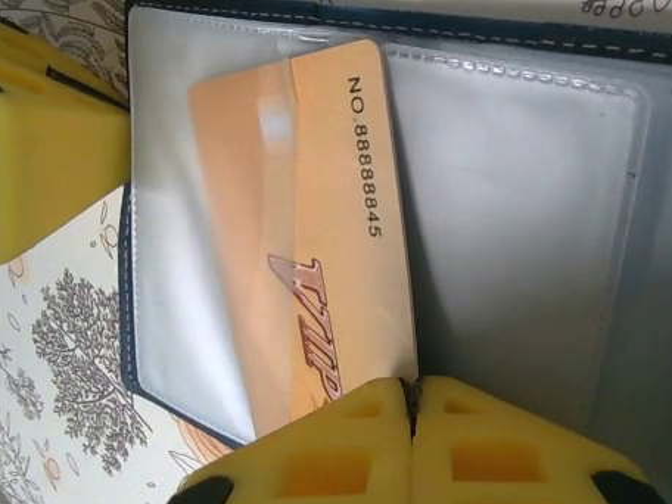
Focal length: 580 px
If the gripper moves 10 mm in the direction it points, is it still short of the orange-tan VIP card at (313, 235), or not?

yes

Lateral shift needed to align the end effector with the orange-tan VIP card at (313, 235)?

left 1.8 cm

